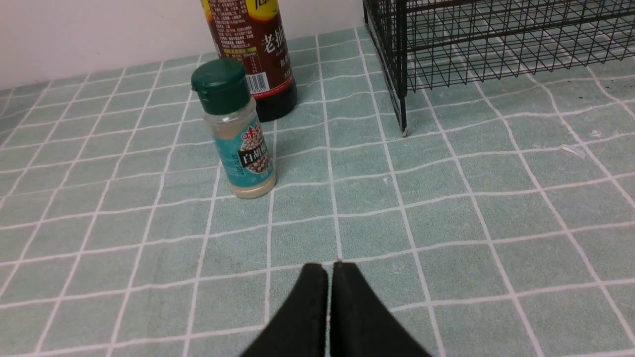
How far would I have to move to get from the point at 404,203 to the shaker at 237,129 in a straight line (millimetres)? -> 129 mm
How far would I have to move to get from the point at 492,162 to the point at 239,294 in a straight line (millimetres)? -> 209 mm
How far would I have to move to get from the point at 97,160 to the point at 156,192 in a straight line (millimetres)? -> 92 mm
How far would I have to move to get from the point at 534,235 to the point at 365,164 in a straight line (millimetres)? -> 133 mm
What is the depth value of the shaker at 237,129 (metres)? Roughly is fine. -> 0.31 m
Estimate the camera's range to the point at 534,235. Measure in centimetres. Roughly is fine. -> 29 cm
